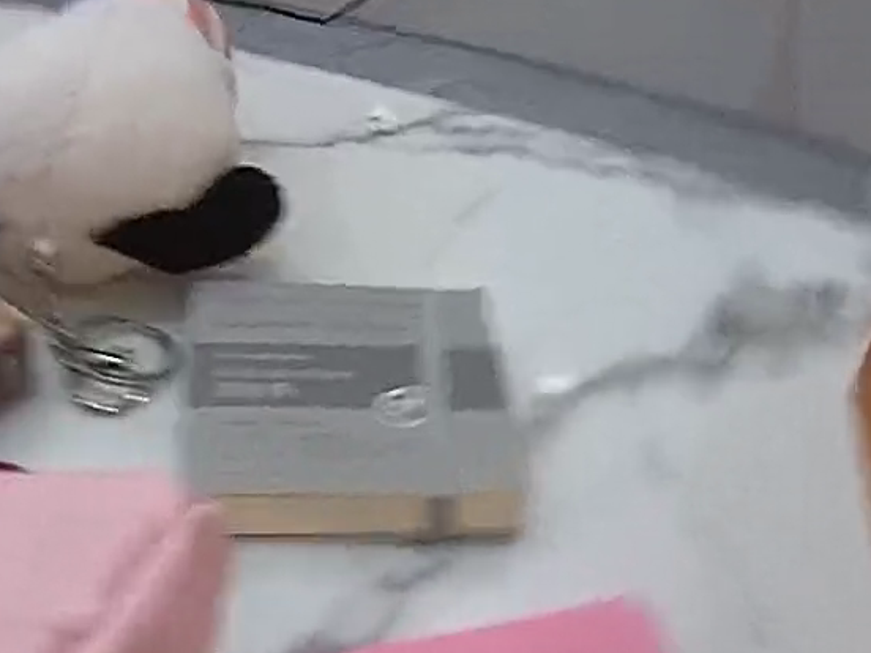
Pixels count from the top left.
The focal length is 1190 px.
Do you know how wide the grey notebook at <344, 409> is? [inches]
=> 3.1 in.
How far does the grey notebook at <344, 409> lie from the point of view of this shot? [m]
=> 0.285 m.
